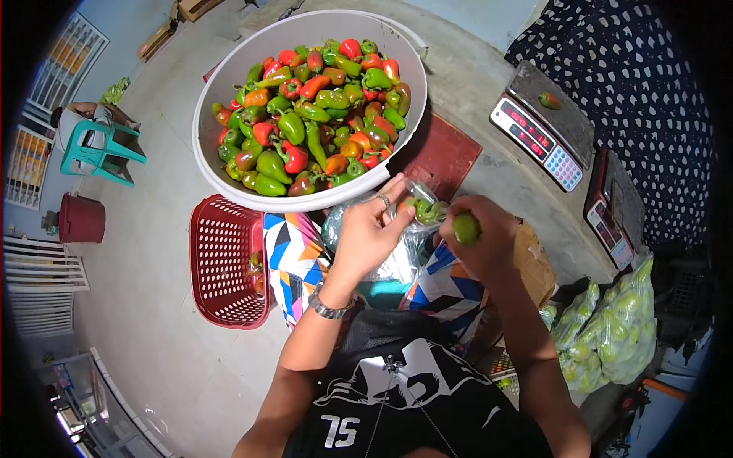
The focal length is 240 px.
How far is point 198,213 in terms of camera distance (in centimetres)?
65.2

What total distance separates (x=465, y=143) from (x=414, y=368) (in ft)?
1.83

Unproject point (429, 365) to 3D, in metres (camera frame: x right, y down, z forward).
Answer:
(0.090, 0.191, 0.278)

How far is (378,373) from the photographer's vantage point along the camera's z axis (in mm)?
301

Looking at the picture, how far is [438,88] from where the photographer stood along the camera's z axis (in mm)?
568

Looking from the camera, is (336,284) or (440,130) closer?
(336,284)

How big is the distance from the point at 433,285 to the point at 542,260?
607mm

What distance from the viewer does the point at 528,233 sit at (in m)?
0.73

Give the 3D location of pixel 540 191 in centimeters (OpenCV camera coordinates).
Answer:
(51.7, -10.5, 55.1)

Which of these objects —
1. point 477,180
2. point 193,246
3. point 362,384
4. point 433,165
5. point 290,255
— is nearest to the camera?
point 362,384

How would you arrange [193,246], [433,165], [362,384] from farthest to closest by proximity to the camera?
[193,246] → [433,165] → [362,384]

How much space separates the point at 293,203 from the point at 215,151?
271 mm

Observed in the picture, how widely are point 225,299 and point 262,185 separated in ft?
1.92

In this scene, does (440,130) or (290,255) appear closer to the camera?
(290,255)

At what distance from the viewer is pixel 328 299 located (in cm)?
31.5

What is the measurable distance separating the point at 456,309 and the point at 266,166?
18.30 inches

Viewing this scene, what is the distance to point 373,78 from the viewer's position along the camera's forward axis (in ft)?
1.51

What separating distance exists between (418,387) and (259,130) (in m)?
0.52

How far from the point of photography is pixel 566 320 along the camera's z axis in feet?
1.92

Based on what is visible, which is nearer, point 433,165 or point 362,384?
point 362,384

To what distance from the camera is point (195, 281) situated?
627 millimetres

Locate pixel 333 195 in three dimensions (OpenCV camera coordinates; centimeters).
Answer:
(-5.5, -5.6, 40.6)

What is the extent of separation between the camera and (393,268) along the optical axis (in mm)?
551
